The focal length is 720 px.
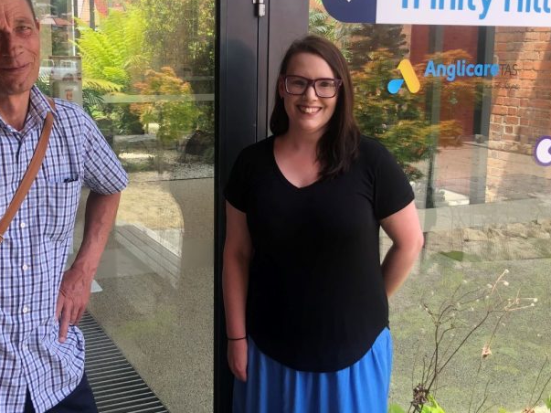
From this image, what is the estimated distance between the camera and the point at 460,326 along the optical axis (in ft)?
10.8

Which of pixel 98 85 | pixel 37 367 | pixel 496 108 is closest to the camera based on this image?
pixel 37 367

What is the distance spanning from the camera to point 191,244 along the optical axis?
2.57 metres

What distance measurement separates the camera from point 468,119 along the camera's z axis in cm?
304

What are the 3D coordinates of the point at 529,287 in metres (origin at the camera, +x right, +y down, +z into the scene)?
(1.17, 0.37, 3.45)

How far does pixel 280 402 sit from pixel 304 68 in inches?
37.5

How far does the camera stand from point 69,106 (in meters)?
1.92

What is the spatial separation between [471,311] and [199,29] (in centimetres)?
178

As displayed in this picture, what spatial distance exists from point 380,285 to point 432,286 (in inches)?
45.5

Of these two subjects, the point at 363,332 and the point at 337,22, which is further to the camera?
the point at 337,22

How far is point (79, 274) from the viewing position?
206cm

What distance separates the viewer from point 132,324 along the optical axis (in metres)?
2.56

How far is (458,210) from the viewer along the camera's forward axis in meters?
3.21

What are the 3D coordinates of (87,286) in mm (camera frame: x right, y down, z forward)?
(-544, 231, 2071)

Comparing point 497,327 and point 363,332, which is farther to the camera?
point 497,327

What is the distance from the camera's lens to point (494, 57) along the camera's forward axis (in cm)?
295

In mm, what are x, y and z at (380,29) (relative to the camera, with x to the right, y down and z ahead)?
(379, -640, 2627)

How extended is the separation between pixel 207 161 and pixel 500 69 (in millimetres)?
1332

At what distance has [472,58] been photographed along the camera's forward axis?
290cm

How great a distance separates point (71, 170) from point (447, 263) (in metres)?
1.89

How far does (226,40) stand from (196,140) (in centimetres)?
36

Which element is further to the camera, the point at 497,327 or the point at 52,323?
the point at 497,327

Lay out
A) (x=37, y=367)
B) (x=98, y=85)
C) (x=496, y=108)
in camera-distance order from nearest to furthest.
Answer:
(x=37, y=367) < (x=98, y=85) < (x=496, y=108)
